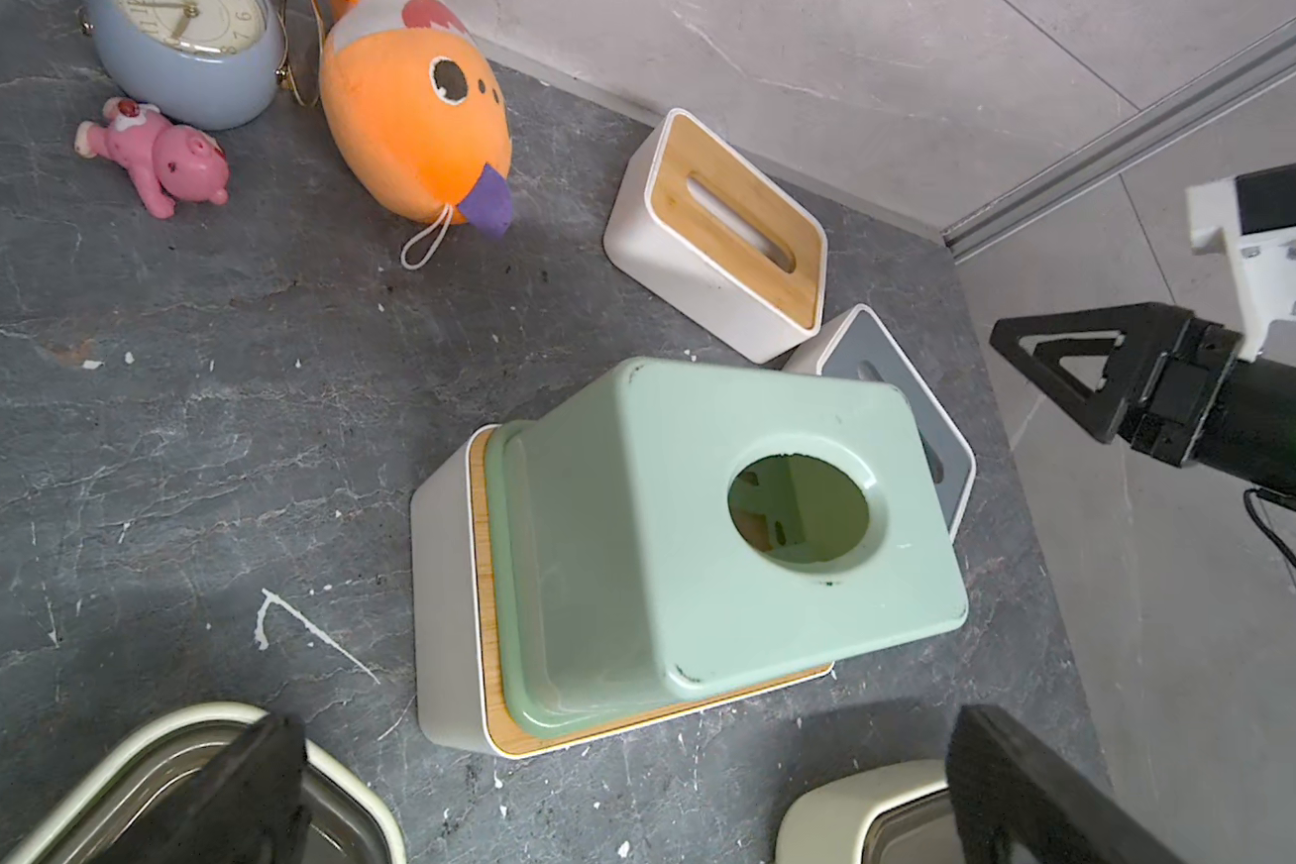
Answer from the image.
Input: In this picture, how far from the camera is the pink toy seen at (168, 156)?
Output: 33.2cm, roughly.
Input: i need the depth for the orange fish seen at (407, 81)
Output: Depth: 34.5cm.
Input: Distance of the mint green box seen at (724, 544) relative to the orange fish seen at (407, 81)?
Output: About 27.3cm apart.
